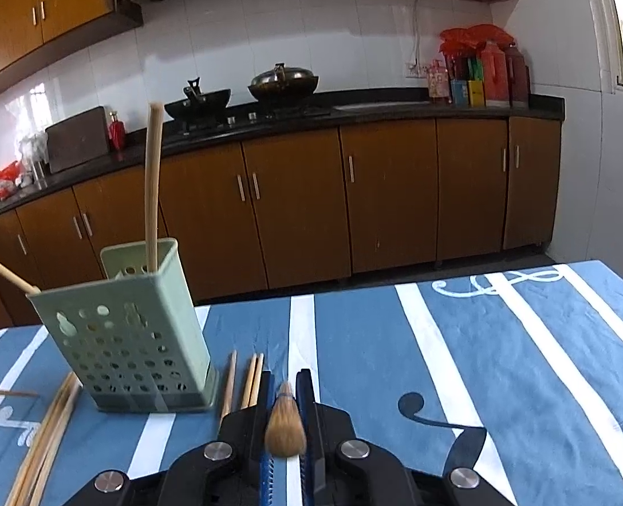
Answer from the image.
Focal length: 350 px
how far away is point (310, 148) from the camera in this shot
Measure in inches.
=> Somewhere near 52 inches.
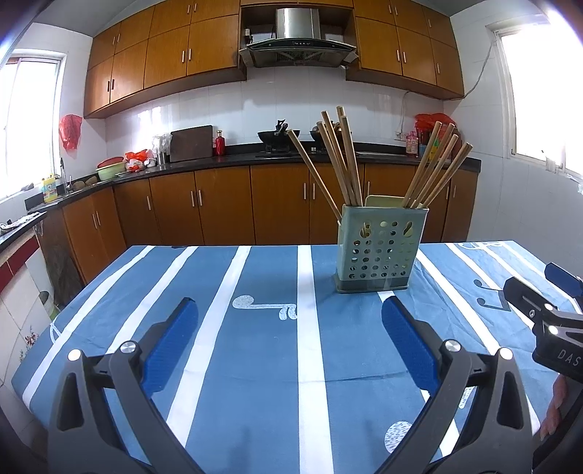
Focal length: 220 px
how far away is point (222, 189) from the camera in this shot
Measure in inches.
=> Somewhere near 55 inches.
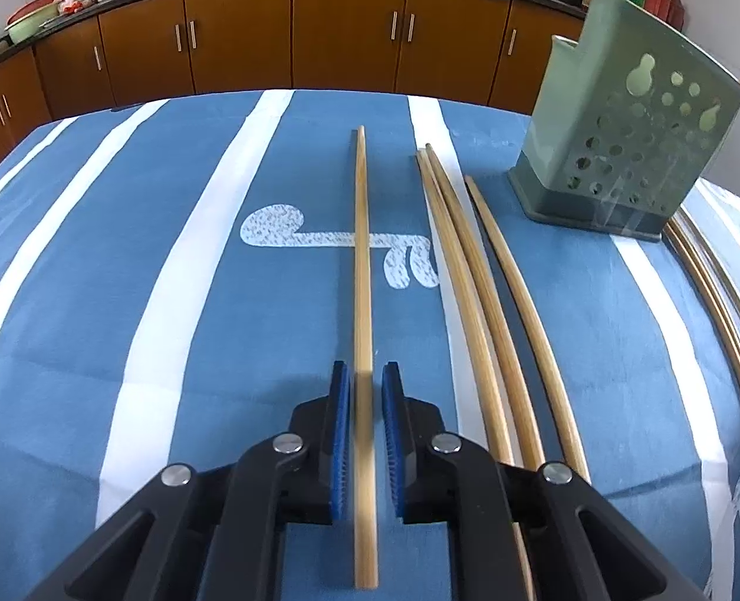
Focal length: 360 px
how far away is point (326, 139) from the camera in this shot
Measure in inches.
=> Somewhere near 9 inches.
